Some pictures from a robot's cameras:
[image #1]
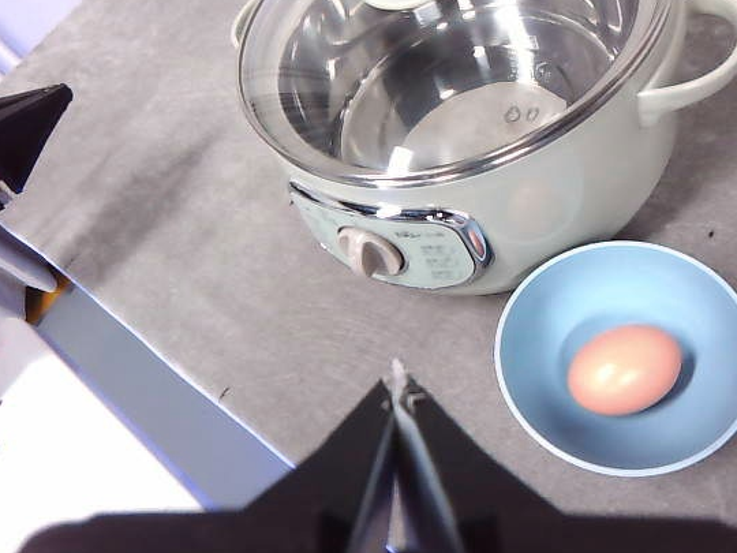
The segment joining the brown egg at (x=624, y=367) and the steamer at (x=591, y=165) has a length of 10.3 cm.
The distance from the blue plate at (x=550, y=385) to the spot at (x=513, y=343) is 3.4 cm.
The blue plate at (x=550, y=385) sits 33.9 cm from the camera.
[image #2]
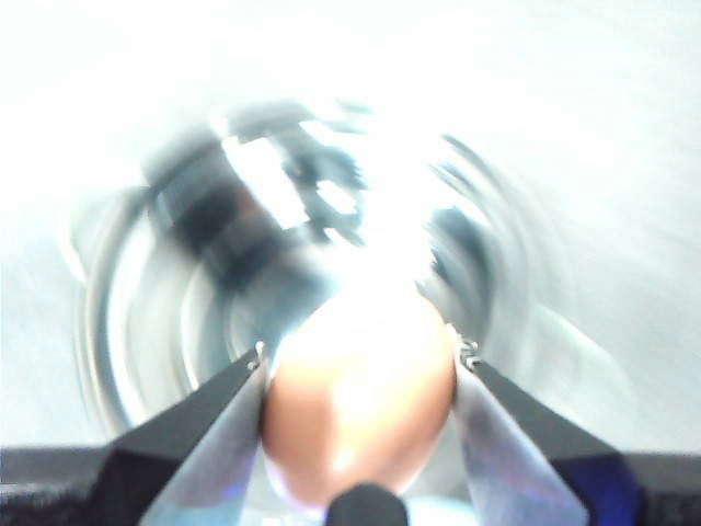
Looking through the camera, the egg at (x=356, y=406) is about 10.5 cm away.
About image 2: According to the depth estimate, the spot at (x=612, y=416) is 34.4 cm from the camera.
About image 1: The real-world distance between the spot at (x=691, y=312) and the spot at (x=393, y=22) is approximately 26.1 cm.
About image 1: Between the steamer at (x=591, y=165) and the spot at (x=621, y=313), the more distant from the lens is the spot at (x=621, y=313).
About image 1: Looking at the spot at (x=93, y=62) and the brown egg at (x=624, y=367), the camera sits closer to the brown egg at (x=624, y=367).
